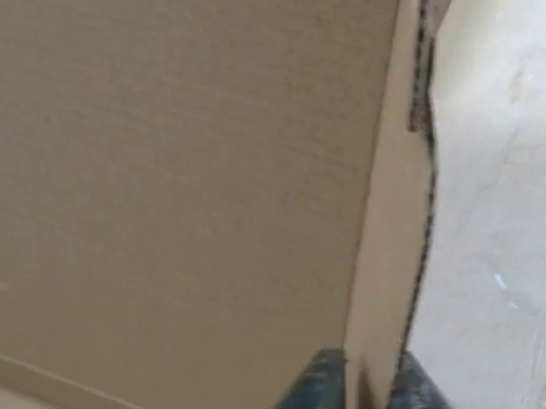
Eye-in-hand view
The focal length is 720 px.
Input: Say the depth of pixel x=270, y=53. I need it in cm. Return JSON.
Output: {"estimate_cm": 14}
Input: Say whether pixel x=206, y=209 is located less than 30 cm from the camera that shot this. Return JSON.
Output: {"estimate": true}
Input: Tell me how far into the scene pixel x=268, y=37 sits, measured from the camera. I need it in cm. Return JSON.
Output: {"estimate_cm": 14}
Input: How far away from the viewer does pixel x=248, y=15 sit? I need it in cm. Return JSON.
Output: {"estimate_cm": 14}
